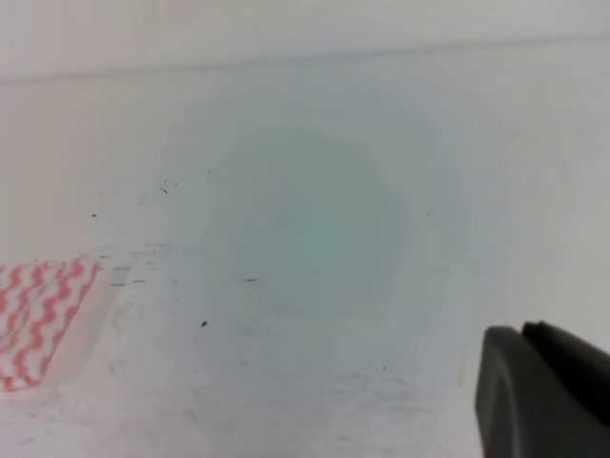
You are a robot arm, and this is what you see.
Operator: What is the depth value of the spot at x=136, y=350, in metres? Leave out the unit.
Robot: 0.323
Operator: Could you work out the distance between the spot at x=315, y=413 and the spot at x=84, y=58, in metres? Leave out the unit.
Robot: 0.553
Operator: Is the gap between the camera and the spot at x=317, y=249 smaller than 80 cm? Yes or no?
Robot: Yes.
